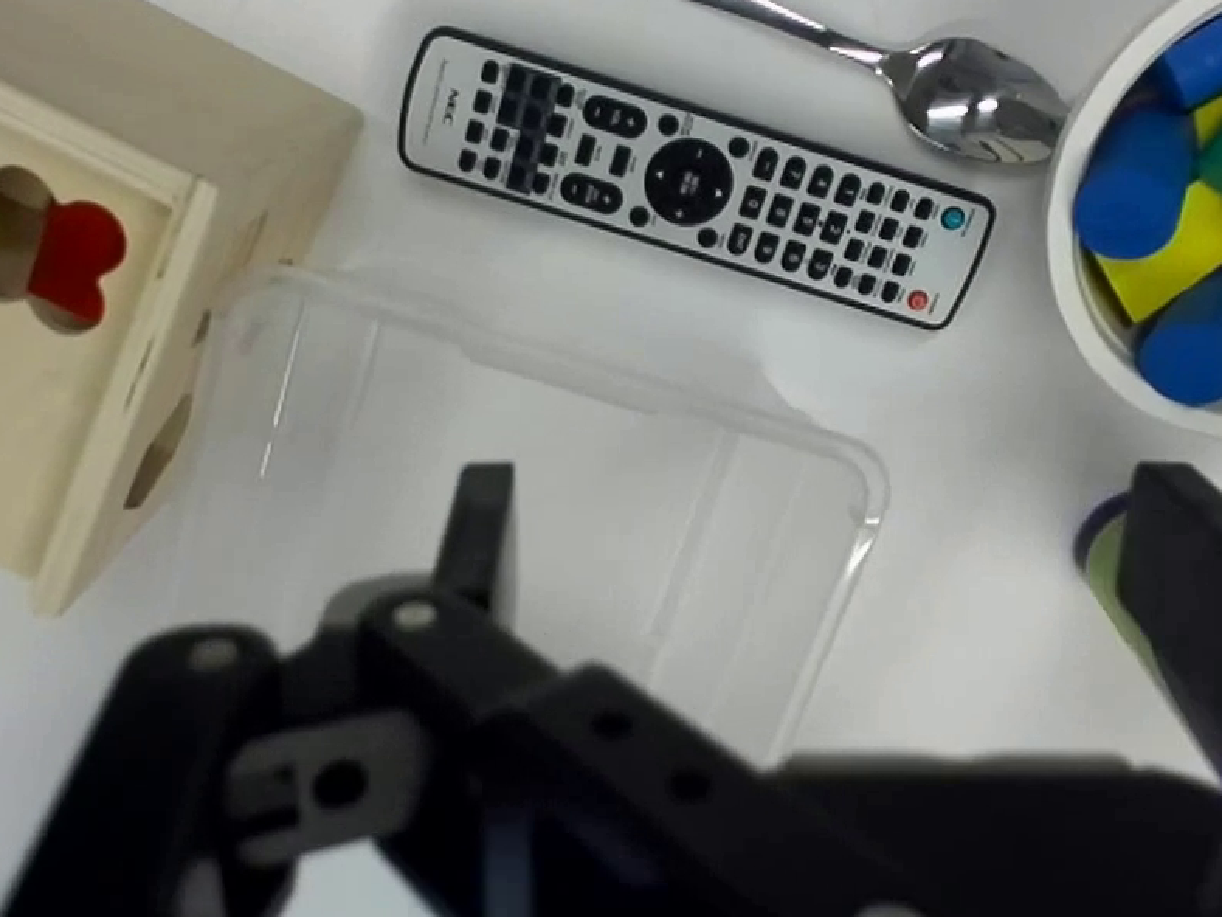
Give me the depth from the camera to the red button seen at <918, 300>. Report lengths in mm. 399 mm
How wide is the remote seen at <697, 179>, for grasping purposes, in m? 0.047 m
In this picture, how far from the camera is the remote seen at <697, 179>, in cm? 37.9 cm
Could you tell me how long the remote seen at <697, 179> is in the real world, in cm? 20.4 cm
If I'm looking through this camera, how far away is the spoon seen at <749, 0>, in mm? 377 mm
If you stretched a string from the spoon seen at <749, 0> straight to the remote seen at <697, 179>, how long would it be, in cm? 6.1 cm
